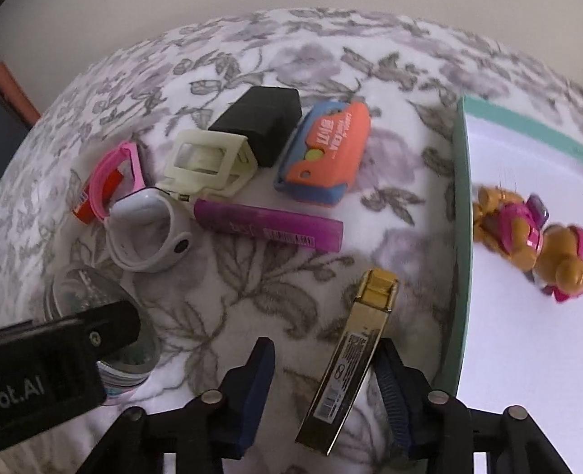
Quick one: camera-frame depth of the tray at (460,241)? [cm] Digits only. 11.5
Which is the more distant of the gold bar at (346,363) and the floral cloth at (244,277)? floral cloth
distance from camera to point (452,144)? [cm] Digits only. 15.9
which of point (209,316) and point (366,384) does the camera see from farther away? point (209,316)
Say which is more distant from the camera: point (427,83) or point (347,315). point (427,83)
